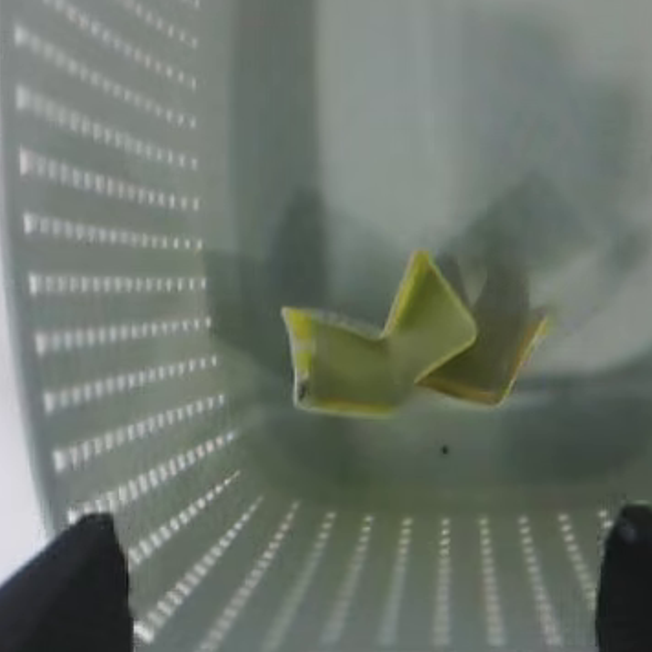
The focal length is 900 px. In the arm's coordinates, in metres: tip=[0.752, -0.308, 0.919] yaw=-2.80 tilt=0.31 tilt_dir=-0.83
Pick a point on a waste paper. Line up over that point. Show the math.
Waste paper: at (400, 345)
Going straight down, the gripper lands at: (398, 405)
Error right in the picture: about 0.001 m
Error up in the picture: about 0.015 m
Picture right, in the arm's axes = (cos(yaw), sin(yaw)) = (cos(-2.80), sin(-2.80)) = (-0.942, -0.335)
Picture up, in the arm's axes = (-sin(yaw), cos(yaw)) = (0.335, -0.942)
Move = error right * picture right + error up * picture up = 0.001 * (-0.942, -0.335) + 0.015 * (0.335, -0.942) = (0.004, -0.014) m
Target = tip + move = (0.752, -0.308) + (0.004, -0.014) = (0.756, -0.322) m
Length of the move = sqrt(0.004^2 + (-0.014)^2) = 0.015 m
Lined up before moving (within 0.02 m)? 0.015 < 0.02, so yes
